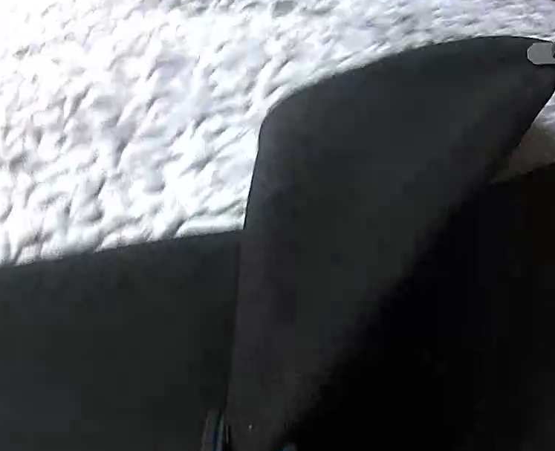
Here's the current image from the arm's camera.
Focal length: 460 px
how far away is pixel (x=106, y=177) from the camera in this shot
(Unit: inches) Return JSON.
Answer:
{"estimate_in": 9}
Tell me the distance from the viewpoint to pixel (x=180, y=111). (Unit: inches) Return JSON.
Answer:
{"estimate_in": 11}
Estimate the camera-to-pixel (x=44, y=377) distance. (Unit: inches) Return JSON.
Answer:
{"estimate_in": 6}
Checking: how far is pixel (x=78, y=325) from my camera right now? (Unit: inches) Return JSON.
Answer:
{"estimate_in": 7}
